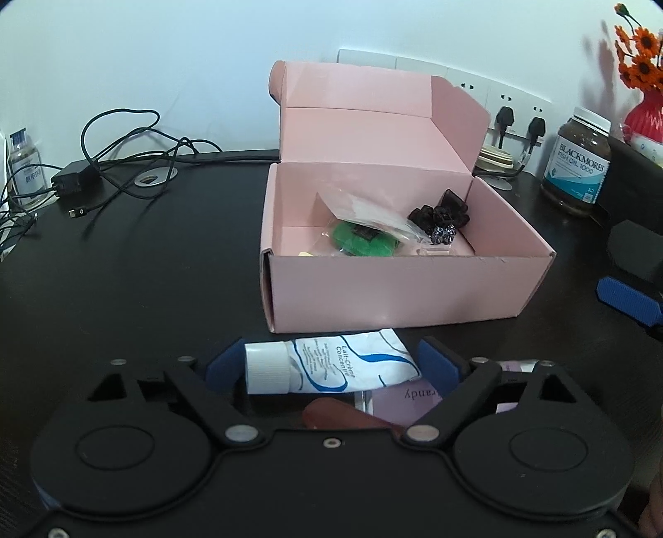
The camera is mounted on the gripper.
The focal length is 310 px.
For my depth test, please say which of the brown fish-oil bottle @ (578, 161) and the open pink box @ (394, 290) is the farther object. Answer in a sentence. -> I think the brown fish-oil bottle.
Between the point at (522, 82) and the black desk @ (145, 290), what's closest to the camera? Answer in a sentence. -> That would be the black desk @ (145, 290).
Estimate the depth separation of the point at (219, 55) relative to the white tube @ (331, 366). Answer in a sentence. -> I'd say 20.1cm.
i need the depth for the purple card @ (414, 392)
Answer in a sentence. -> Its depth is about 14.2cm.
In terms of distance to the camera, which is greater: the charger @ (77, 178) or the point at (370, 411)? Answer in a sentence. -> The farther one is the charger @ (77, 178).
What's the distance from my viewpoint to the point at (497, 501)? Answer in a sentence. -> Its depth is about 3.6cm.
Where along the depth axis is the point at (392, 169), counting from the camera? Answer in a sentence. -> It's roughly 23.5cm from the lens.
Who's closer to the camera, the point at (306, 332) or the point at (444, 82)? Answer in a sentence. -> It looks like the point at (306, 332) is nearer.
